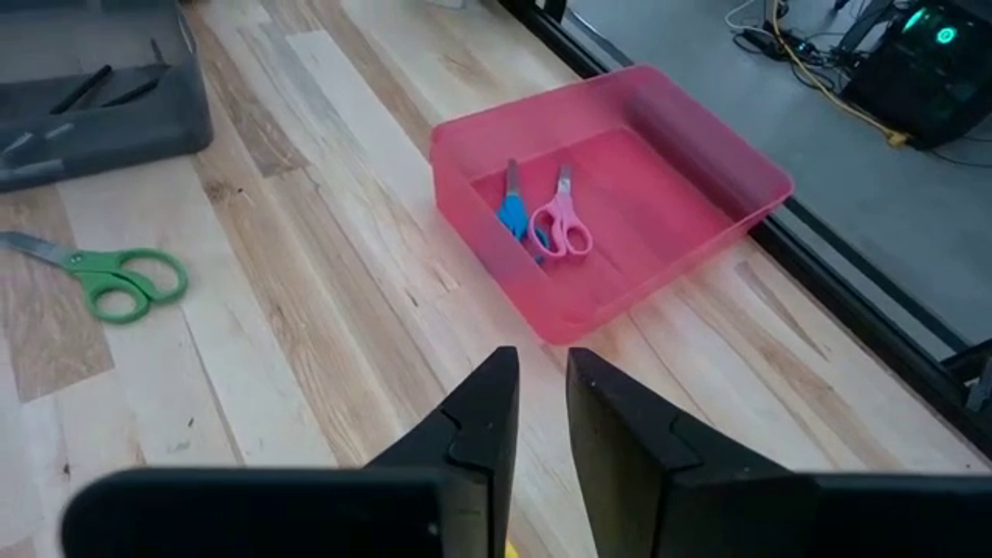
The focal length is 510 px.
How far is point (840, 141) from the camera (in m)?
2.289
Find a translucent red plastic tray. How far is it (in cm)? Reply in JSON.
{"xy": [676, 186], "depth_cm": 49.1}
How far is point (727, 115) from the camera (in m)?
2.254
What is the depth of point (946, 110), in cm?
220.4
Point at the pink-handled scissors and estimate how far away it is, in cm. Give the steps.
Pixel: (555, 216)
Edges: (528, 223), (574, 209)
Size in pixels = √((574 − 528)² + (223 − 209)²) = 48 px
Actual size ≈ 4.3 cm
Distance = focal length × actual size ÷ size in pixels = 510 × 4.3 ÷ 48 = 45.7 cm
